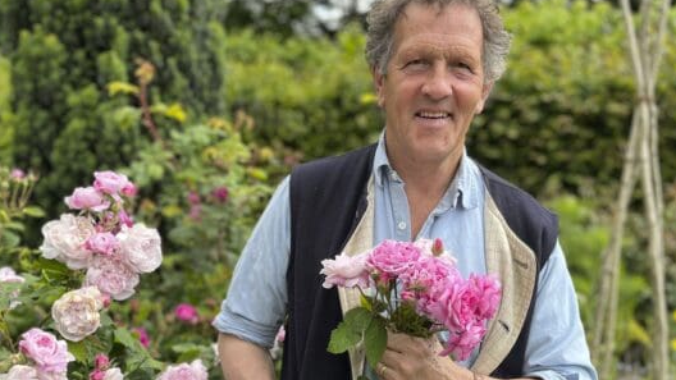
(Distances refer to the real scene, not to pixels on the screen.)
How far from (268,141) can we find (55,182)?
309 centimetres

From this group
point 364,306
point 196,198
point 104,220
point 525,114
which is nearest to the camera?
point 364,306

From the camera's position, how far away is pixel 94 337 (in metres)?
2.21

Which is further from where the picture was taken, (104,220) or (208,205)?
(208,205)

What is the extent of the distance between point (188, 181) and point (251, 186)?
23 centimetres

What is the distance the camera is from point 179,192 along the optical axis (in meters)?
3.66

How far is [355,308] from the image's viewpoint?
1.71 meters

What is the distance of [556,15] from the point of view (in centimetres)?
728

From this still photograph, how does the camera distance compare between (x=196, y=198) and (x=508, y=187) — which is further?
(x=196, y=198)

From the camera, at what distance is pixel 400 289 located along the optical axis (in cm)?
174

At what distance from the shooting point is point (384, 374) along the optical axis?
1787mm

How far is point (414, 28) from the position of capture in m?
1.88

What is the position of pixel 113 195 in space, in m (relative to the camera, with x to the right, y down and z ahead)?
(-0.48, 0.01, 2.17)

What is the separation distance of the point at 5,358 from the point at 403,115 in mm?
947

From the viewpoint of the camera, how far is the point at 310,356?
6.26ft

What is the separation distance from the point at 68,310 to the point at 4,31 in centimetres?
248

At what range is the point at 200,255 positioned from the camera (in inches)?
136

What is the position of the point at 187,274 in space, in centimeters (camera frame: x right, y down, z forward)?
(-51, 29, 345)

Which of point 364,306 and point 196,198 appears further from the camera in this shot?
point 196,198

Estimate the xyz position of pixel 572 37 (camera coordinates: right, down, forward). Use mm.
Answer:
(1646, -1068, 7130)

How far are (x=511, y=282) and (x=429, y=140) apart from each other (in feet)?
1.00

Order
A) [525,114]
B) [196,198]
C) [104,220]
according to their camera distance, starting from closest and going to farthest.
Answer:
1. [104,220]
2. [196,198]
3. [525,114]

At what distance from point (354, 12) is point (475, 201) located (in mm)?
18754
